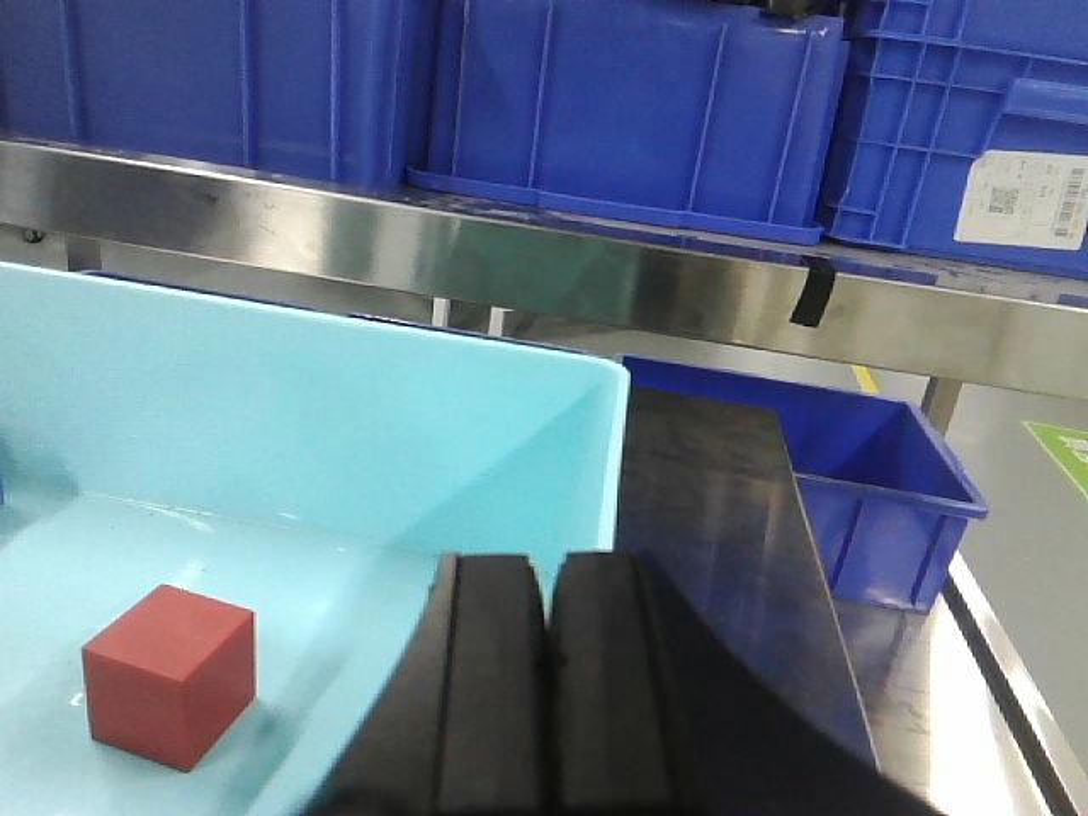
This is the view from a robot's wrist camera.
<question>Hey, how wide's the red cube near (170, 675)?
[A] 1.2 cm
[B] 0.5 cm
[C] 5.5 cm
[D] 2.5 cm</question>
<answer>C</answer>
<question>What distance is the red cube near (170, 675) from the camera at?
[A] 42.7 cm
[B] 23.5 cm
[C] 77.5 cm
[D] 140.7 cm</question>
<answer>B</answer>
